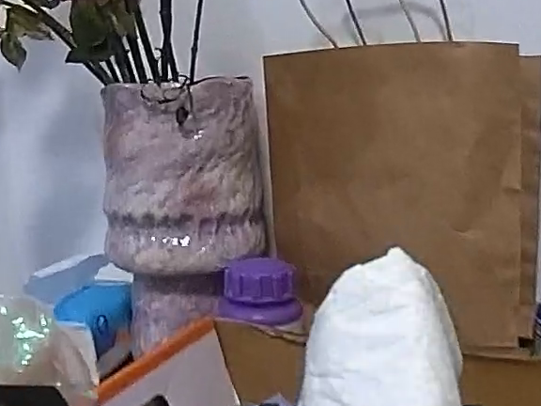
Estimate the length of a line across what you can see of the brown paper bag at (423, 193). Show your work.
True size ≈ 20.8 cm
Opposite edges: (271, 193), (538, 193)
Apparent size = 538 - 271 = 267 px
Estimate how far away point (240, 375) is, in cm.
49.1
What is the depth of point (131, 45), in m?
0.477
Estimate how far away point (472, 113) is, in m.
0.472
